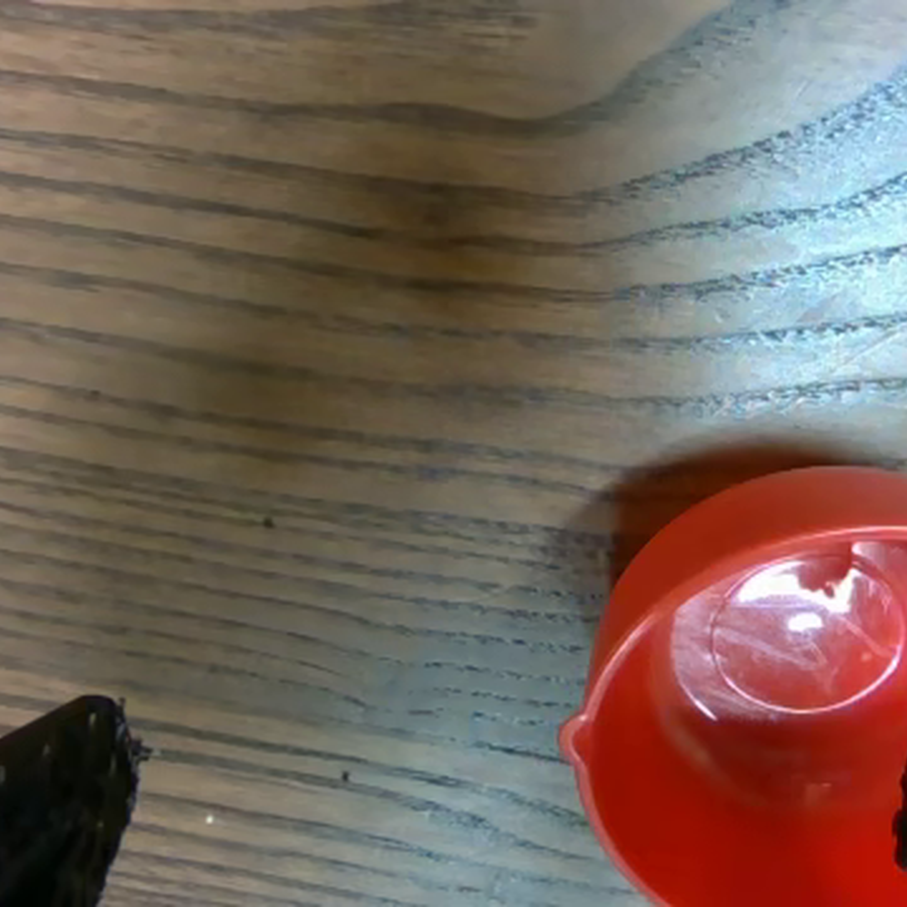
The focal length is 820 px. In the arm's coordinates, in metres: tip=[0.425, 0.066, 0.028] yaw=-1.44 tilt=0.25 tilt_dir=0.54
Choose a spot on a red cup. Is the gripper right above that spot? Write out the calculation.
Red cup: pixel (835, 590)
Where the gripper would land: (547, 624)
Offset right in the picture ≈ 0.042 m
Offset up in the picture ≈ 0.010 m
Picture right, in the arm's axes = (cos(yaw), sin(yaw)) = (cos(-1.44), sin(-1.44)) = (0.130, -0.991)
Picture up, in the arm's axes = (-sin(yaw), cos(yaw)) = (0.991, 0.130)
Move = offset right · picture right + offset up · picture up = 0.042 · (0.130, -0.991) + 0.010 · (0.991, 0.130) = (0.015, -0.040) m
Target = tip + move = (0.425, 0.066) + (0.015, -0.040) = (0.440, 0.026) m
Distance to move = √(0.015² + (-0.040)²) = 0.043 m
Lined up (within 0.02 m)? 0.043 ≥ 0.02, so no
